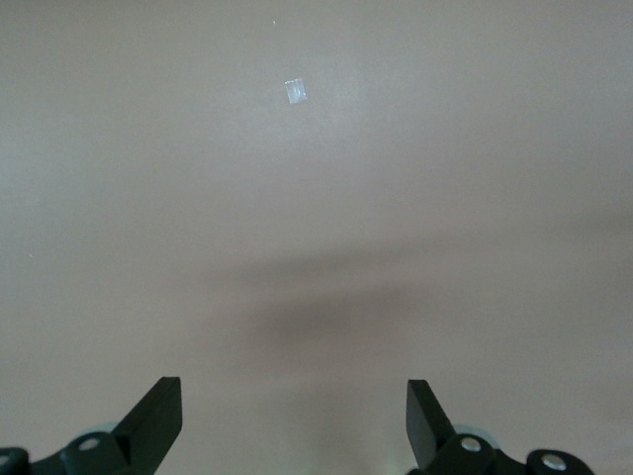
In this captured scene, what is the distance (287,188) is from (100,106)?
11.42 inches

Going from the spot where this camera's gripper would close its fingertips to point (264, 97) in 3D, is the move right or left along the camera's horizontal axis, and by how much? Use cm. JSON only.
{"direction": "left", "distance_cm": 6.7}

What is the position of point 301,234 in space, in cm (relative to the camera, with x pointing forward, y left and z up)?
(57.3, 2.7, 1.2)

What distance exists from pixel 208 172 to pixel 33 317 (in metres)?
0.375

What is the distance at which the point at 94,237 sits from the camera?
22.87 inches

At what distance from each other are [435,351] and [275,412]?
0.921ft

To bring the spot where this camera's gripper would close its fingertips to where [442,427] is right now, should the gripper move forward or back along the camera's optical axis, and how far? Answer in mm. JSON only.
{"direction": "back", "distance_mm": 50}

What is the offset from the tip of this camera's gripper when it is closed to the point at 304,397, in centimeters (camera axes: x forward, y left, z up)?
(46.4, 1.5, -19.3)

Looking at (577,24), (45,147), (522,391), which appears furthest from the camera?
(522,391)

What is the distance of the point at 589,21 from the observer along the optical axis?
1.660 feet

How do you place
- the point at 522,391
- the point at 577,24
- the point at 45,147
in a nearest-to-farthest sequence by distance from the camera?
the point at 577,24, the point at 45,147, the point at 522,391

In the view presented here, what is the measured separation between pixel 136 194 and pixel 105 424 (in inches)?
15.72

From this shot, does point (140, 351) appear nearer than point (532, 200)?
No

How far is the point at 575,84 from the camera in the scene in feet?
1.712

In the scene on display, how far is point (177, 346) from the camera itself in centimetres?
61.5

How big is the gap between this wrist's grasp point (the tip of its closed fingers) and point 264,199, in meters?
0.424

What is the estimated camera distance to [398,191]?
55.7 centimetres

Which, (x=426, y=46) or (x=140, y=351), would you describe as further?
(x=140, y=351)

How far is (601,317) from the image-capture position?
1.931 ft

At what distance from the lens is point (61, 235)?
0.582 m

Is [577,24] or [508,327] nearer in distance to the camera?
[577,24]

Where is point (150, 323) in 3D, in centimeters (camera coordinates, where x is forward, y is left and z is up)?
(60.8, 26.9, -12.9)

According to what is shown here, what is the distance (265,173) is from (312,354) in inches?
11.51

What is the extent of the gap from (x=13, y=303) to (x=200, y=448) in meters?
0.385

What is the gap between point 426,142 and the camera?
0.542 metres

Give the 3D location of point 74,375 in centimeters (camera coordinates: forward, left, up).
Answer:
(62.9, 40.6, -22.2)

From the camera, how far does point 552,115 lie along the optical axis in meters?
0.531
